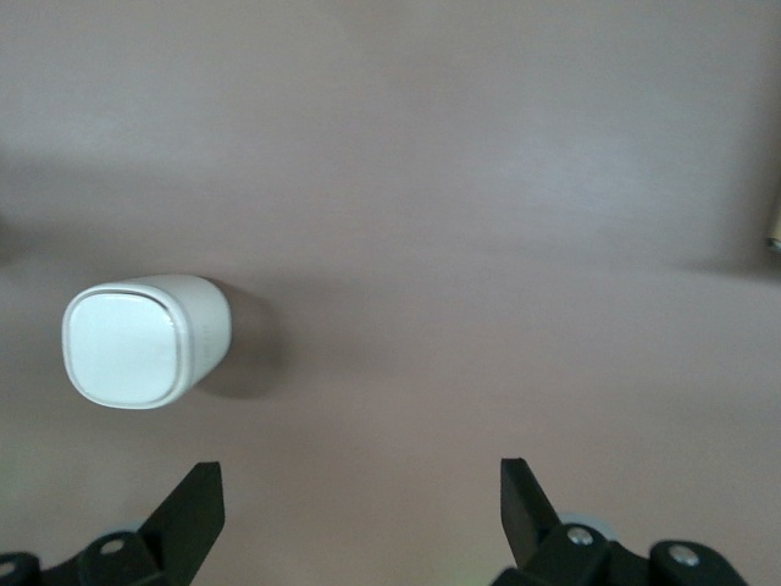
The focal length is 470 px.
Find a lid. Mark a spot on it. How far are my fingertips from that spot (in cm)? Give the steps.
Where the fingertips would meet: pixel (366, 455), depth ≈ 15.5 cm
Lid: pixel (120, 344), depth ≈ 46.7 cm
Forward = object depth - fingertip depth = 46.7 - 15.5 = 31.2 cm
Right of the fingertips ≈ -26.6 cm
Down from the fingertips ≈ -0.2 cm
Total distance = sqrt(forward^2 + right^2 + down^2) = sqrt(31.2^2 + (-26.6)^2 + (-0.2)^2) = 41.0 cm
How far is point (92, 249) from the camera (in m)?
0.589
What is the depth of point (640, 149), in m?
0.532
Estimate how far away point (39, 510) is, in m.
0.659
